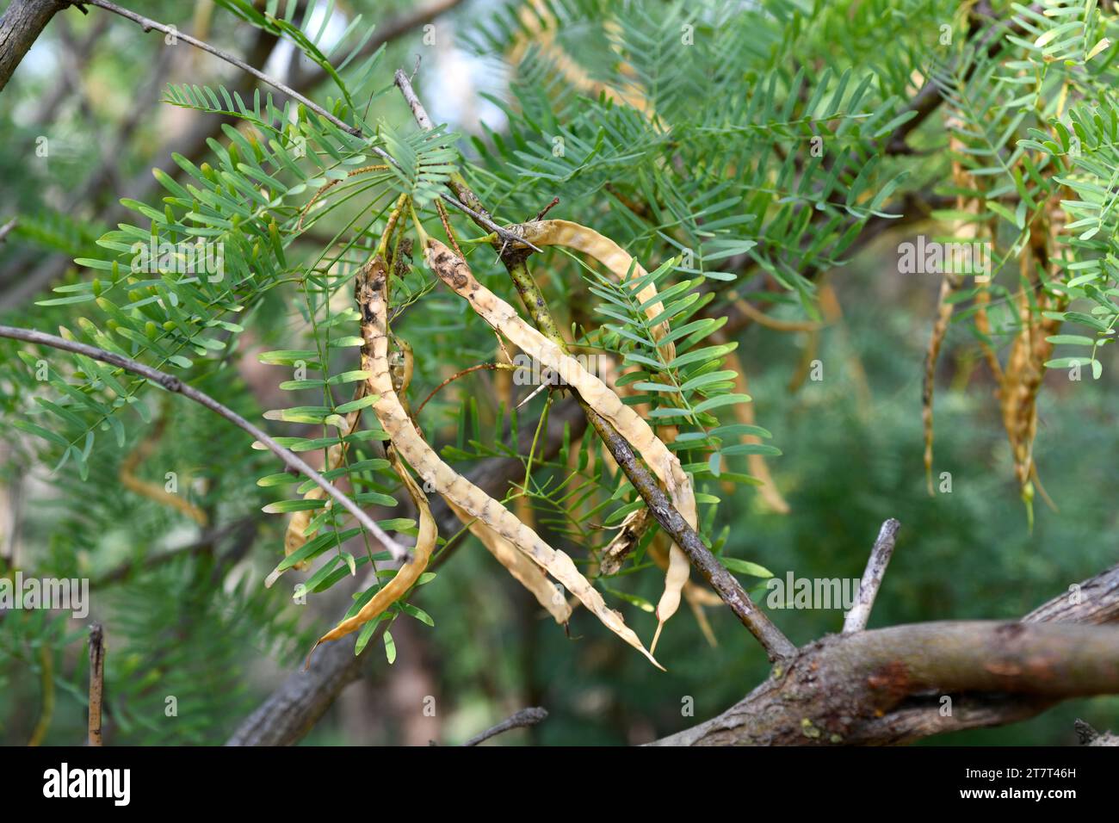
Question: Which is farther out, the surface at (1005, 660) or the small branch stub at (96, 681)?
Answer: The farther one is the small branch stub at (96, 681).

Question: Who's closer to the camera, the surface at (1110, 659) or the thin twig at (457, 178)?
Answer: Going with the surface at (1110, 659).

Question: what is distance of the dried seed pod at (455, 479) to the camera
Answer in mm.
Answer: It's 398 millimetres away.

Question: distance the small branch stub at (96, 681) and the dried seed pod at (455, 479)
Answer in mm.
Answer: It comes to 155 millimetres.

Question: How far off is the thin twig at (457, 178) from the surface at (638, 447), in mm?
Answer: That's roughly 108 millimetres.

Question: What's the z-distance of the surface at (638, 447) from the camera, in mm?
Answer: 402 millimetres.

